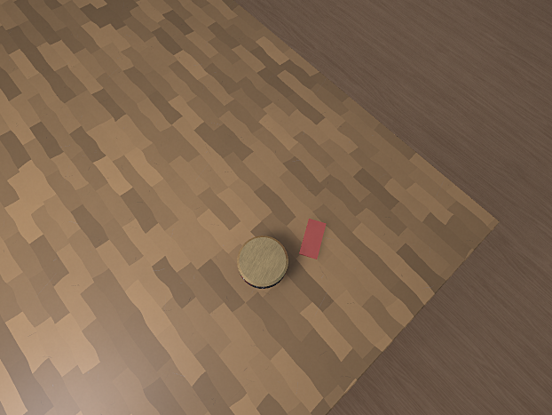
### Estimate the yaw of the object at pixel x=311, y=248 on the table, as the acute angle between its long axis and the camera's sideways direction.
About 73 deg

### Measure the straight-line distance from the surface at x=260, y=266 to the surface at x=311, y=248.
About 10.1 cm

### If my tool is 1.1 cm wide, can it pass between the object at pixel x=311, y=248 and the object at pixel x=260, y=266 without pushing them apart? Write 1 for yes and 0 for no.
1

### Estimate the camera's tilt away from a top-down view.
About 22 deg

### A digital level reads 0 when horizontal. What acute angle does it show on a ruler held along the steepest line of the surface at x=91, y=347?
About 0 deg

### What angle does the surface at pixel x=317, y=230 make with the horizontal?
About 0 deg

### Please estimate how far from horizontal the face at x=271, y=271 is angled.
About 0 deg

